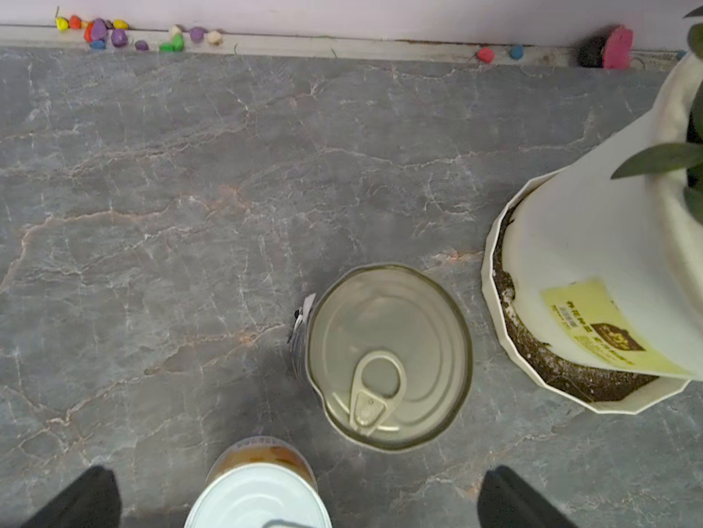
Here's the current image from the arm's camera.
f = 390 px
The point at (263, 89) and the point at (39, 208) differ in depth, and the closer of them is the point at (39, 208).
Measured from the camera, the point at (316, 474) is 9.8 inches away.
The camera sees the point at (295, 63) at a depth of 11.8 inches.
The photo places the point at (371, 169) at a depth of 11.8 inches.
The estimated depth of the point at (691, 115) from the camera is 7.0 inches.
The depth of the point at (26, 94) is 9.8 inches.
